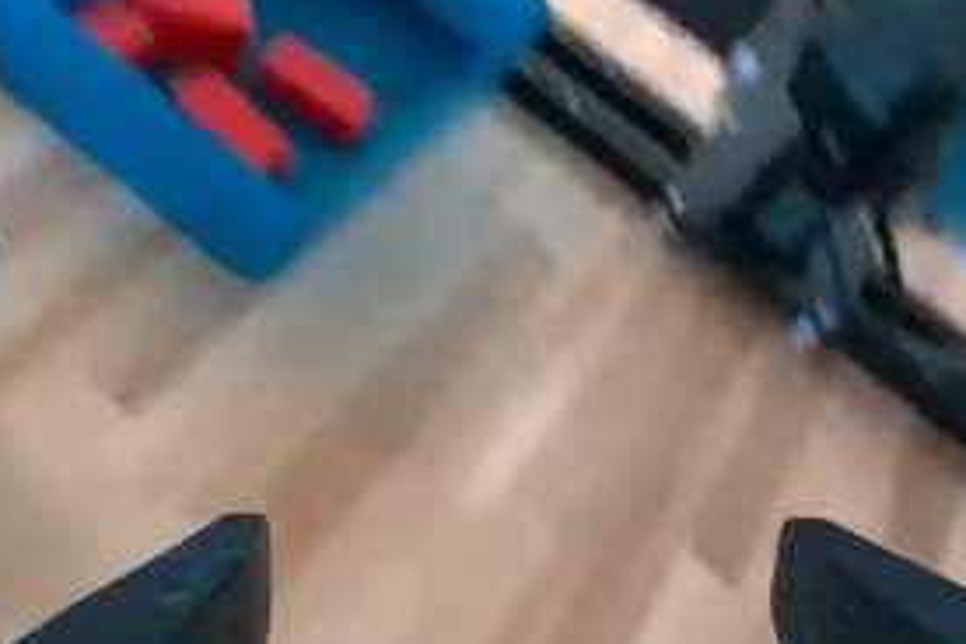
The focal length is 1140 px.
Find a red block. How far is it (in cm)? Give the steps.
Pixel: (320, 92)
Endpoints: (264, 52), (369, 129)
Apparent span = sqrt((369 - 264)^2 + (129 - 52)^2) = 130 px
Real span ≈ 6.6 cm
Depth = focal length * real span / apparent span = 1140 * 6.6 / 130 = 57.9 cm
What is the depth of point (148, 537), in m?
0.43
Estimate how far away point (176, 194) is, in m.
0.50
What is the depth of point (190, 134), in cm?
47.0
